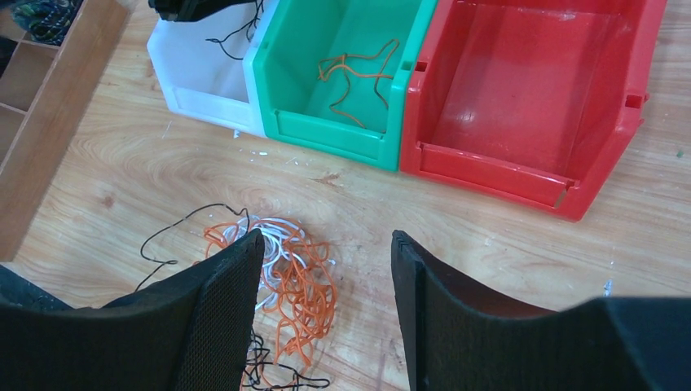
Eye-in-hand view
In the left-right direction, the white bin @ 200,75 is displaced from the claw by 141 mm left.
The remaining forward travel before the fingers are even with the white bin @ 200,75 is 242 mm.
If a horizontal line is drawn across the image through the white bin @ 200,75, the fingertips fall below it.
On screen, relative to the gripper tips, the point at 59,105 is higher.
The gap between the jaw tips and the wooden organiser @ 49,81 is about 442 mm.
